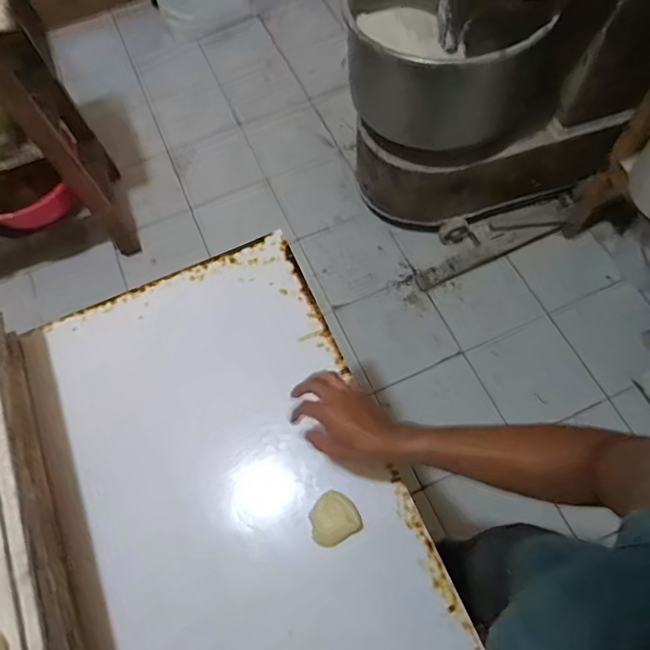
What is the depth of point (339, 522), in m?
0.594
